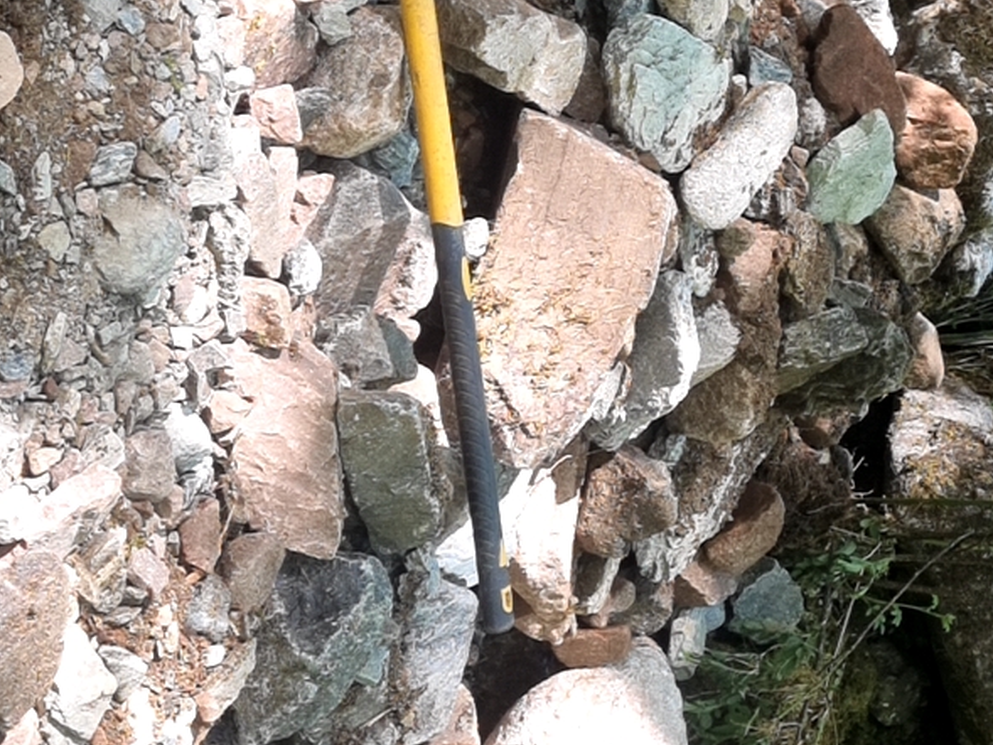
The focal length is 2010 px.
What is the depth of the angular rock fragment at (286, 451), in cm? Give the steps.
Edge pixels: (294, 346), (308, 555)
True span ~ 23.4 cm
Span in the image = sqrt((308 - 294)**2 + (555 - 346)**2) = 209 px
Depth = focal length * true span / span in the image = 2010 * 23.4 / 209 = 225.0 cm
